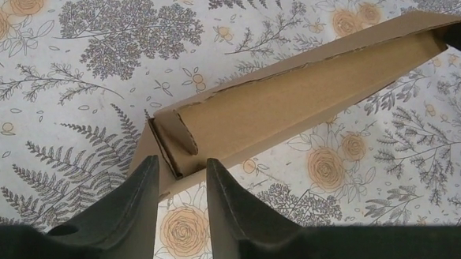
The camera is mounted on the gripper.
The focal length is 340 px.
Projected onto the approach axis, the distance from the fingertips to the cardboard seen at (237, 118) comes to 0.02 metres.
